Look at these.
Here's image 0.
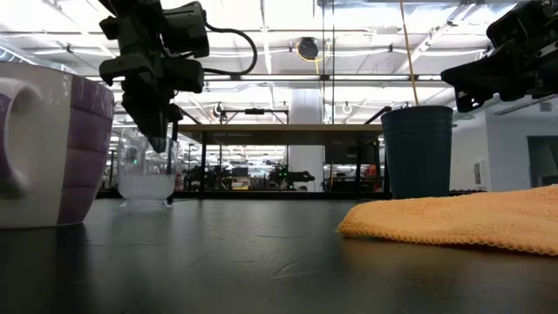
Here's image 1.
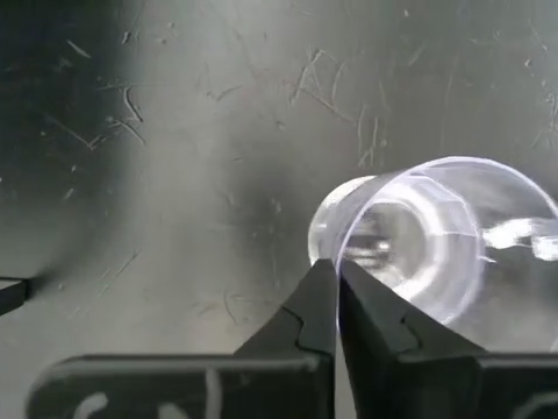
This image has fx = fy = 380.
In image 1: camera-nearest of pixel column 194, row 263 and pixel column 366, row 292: Pixel column 366, row 292.
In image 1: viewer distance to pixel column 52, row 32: 0.181 m.
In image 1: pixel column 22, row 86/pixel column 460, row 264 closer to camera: Pixel column 460, row 264.
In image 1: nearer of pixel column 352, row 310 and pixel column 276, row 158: Pixel column 352, row 310.
